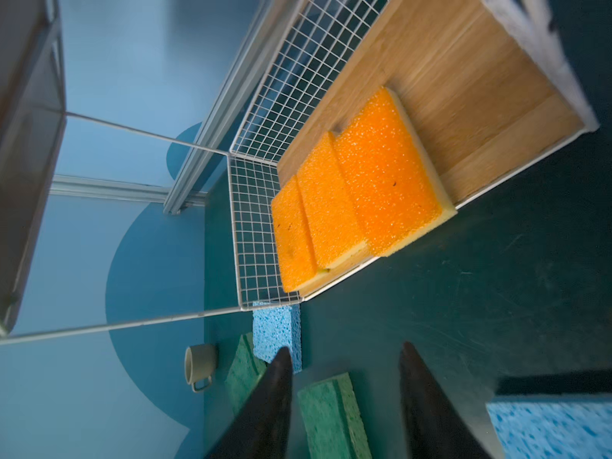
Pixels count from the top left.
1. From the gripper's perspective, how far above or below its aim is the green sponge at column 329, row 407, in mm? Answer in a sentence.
To bring the jaws onto the green sponge at column 329, row 407 vertically in the wrist view, the gripper should travel 175 millimeters down.
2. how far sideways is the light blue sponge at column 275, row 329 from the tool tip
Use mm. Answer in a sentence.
The arm's lateral step to align the jaws with the light blue sponge at column 275, row 329 is 89 millimeters left.
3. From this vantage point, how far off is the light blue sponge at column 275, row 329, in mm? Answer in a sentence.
Measured from the camera, the light blue sponge at column 275, row 329 is 354 millimeters away.
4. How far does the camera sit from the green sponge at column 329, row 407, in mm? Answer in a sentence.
The green sponge at column 329, row 407 sits 247 millimeters from the camera.
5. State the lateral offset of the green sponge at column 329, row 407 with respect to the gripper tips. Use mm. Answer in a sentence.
Measured left/right from the fingertips, the green sponge at column 329, row 407 sits 10 millimeters left.
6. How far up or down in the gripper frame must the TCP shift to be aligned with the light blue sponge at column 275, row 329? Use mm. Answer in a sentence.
The gripper's vertical error to the light blue sponge at column 275, row 329, expressed in its own frame, is 199 millimeters down.
